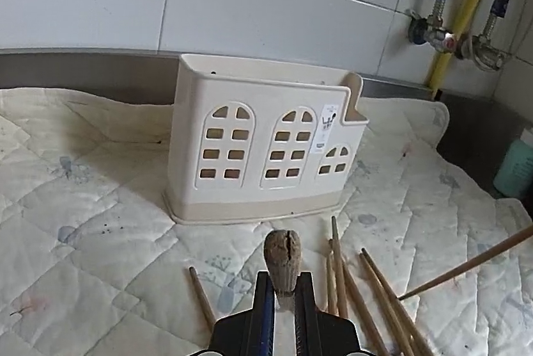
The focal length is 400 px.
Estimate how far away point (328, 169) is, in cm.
40.4
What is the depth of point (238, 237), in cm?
35.5
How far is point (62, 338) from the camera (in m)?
0.21
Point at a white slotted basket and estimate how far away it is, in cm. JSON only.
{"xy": [266, 138], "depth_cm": 34.1}
